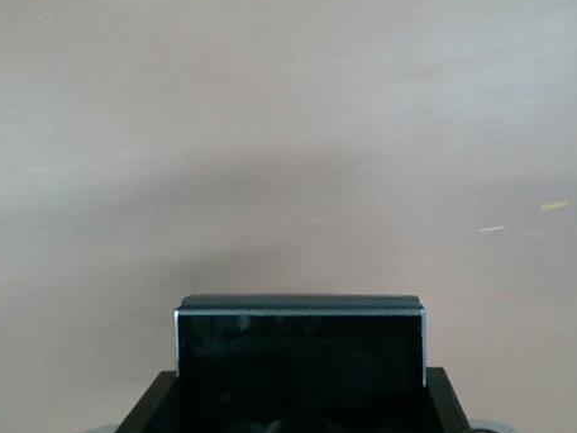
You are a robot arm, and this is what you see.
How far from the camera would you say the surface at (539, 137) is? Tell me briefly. Depth: 0.316 m.
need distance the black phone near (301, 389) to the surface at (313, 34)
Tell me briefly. Just about 0.247 m.
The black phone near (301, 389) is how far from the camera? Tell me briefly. Estimated at 0.140 m.
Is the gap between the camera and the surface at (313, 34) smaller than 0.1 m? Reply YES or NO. NO
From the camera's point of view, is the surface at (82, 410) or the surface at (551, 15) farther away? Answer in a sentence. It's the surface at (82, 410).
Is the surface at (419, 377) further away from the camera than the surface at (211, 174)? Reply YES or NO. NO
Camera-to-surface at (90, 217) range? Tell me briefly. About 0.358 m from the camera.
